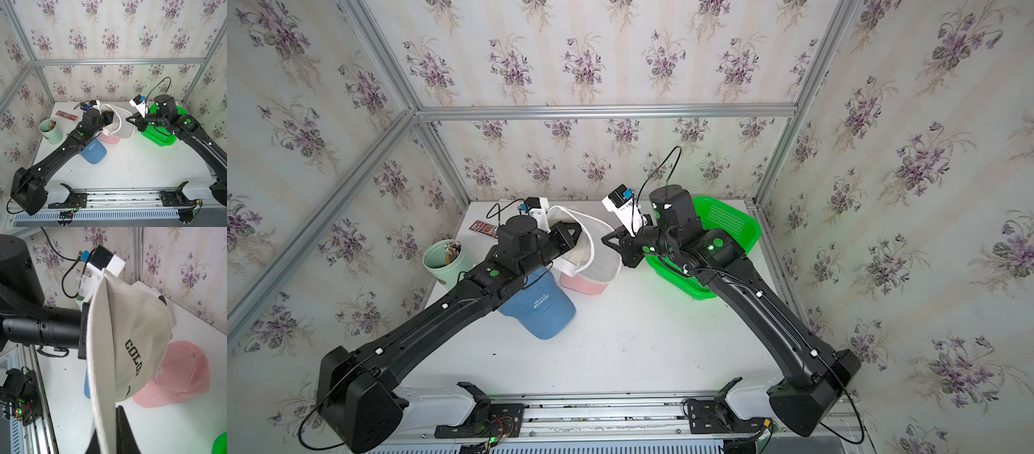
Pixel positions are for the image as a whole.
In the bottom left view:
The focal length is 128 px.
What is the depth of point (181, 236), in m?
0.512
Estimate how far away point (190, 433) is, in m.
0.355
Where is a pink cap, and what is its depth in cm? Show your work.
Pixel: (180, 372)
Edges: (161, 406), (201, 349)
Apparent size = sqrt((201 - 161)^2 + (406 - 349)^2) = 70 px
True size: about 20.4 cm
Distance from the camera = focal length * true size / apparent size = 128 * 20.4 / 70 = 37.3 cm
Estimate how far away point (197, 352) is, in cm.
37.9
